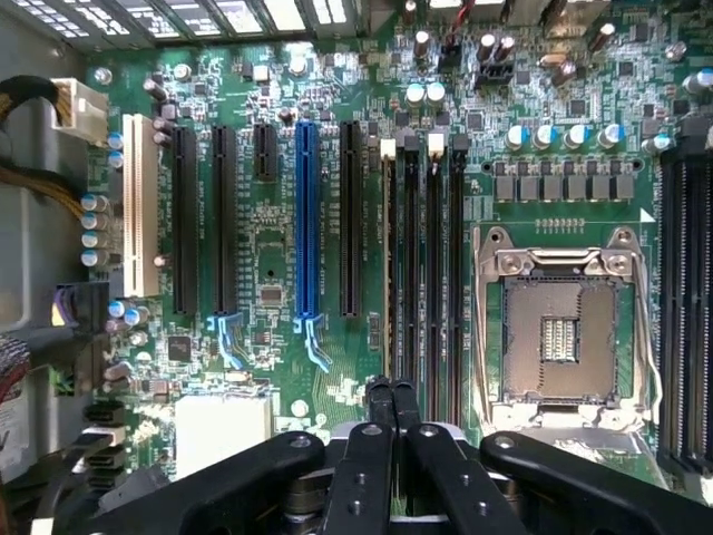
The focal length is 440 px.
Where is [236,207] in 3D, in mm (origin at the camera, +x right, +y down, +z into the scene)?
(-58, -32, 215)

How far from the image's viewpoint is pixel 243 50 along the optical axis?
0.699 feet

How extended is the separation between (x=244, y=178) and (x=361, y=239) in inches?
2.56

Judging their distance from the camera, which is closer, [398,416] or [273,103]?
[398,416]

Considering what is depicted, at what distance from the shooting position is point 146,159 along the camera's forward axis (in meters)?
0.207

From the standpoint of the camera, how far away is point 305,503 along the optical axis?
0.320 ft

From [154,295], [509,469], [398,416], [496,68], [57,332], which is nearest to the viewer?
[509,469]

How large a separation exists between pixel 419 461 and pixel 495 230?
129 mm

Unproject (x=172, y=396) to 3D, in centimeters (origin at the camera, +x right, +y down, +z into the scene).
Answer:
(-9.3, 6.3, 22.1)

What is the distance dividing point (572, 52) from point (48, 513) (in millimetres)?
302

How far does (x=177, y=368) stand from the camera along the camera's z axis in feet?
0.722

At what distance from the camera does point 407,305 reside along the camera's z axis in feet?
0.672

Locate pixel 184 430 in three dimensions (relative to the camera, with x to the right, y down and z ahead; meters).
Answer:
(-0.082, 0.076, 0.209)

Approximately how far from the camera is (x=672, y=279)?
19.3cm

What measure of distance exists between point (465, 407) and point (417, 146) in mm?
120

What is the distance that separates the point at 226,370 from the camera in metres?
0.218

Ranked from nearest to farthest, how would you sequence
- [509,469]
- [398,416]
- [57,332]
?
[509,469] < [398,416] < [57,332]

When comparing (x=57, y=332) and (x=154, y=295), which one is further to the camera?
(x=154, y=295)

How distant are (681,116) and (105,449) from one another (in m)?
0.317

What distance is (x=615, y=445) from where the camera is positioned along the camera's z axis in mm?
187

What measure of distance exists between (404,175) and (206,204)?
98mm

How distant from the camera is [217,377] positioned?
0.218 metres

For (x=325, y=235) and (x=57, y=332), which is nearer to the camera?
(x=57, y=332)
